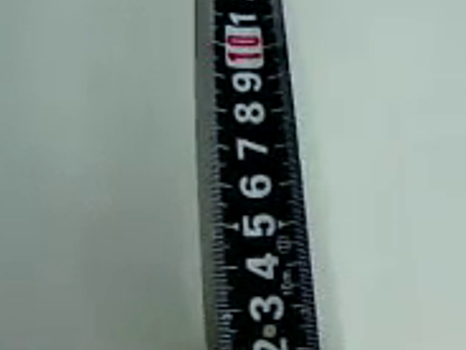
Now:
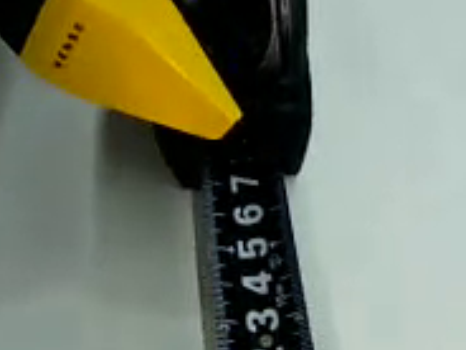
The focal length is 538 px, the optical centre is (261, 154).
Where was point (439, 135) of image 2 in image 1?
out of view
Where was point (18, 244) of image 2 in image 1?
out of view
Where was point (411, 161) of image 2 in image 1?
out of view
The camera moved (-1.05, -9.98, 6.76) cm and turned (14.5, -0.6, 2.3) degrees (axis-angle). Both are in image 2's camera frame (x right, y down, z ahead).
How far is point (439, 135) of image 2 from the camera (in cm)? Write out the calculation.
In image 1: out of view, so can't triangulate
Depth by eye ≈ 17.0 cm
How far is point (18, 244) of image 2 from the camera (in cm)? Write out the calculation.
In image 1: out of view, so can't triangulate
Depth by eye ≈ 15.5 cm
